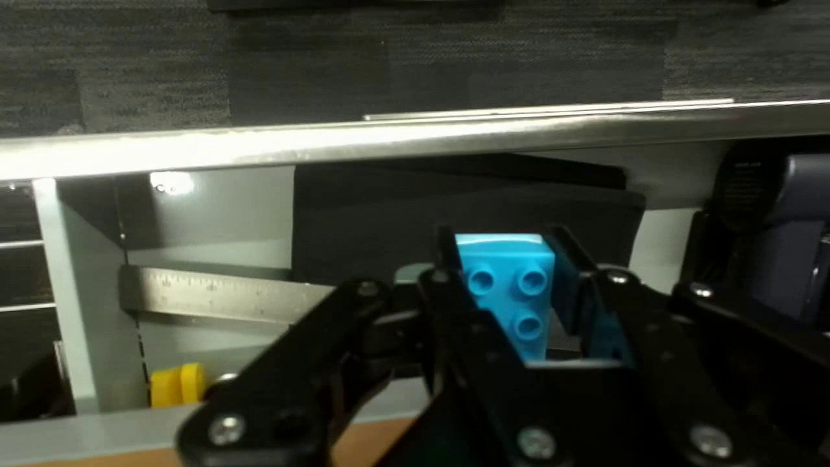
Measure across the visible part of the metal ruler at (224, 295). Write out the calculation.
Actual size ≈ 2.8 cm
Opposite edges: (222, 319), (227, 275)
Size in pixels = sqrt((227 - 222)^2 + (319 - 275)^2) = 44 px
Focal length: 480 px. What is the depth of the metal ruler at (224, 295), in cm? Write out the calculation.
Depth = focal length * actual size / size in pixels = 480 * 2.8 / 44 = 30.5 cm
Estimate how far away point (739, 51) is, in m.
1.169
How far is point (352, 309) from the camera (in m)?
0.111
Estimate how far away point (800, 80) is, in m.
1.204
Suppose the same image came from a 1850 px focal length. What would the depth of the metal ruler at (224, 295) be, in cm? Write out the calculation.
Depth = focal length * actual size / size in pixels = 1850 * 2.8 / 44 = 117.7 cm
